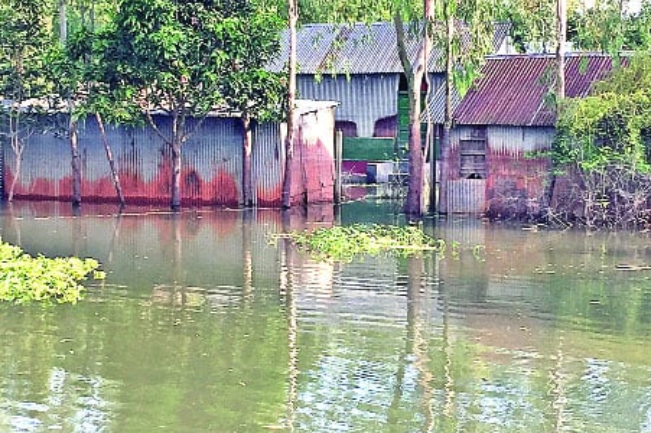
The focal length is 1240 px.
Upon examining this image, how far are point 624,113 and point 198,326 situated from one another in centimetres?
1456

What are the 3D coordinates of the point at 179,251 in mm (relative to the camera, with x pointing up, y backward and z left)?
(-631, -22202, 2600)

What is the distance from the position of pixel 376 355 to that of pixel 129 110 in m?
18.1

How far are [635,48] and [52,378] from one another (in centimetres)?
2028

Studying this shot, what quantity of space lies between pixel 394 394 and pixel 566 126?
654 inches

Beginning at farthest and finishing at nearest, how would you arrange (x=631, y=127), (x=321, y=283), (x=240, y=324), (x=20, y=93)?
1. (x=20, y=93)
2. (x=631, y=127)
3. (x=321, y=283)
4. (x=240, y=324)

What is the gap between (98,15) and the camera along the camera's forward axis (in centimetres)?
4851

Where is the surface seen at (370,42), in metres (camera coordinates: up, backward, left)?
(5.95, -42.45, -1.53)

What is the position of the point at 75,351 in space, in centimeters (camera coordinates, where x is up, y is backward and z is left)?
(-144, -1333, 267)

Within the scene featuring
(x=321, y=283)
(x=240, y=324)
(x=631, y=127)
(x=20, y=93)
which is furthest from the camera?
(x=20, y=93)

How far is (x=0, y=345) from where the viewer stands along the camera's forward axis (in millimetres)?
13571

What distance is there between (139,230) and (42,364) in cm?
1343

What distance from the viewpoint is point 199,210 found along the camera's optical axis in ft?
101

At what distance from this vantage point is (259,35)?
2931 centimetres

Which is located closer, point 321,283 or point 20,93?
point 321,283

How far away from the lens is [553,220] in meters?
27.6

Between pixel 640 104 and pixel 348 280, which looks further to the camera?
pixel 640 104

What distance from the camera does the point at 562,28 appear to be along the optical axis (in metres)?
27.8

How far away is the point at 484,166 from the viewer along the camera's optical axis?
2933cm

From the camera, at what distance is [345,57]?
4240 centimetres

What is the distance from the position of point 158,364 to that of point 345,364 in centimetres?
193

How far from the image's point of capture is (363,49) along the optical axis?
4248 cm

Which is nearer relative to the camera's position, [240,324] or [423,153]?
[240,324]
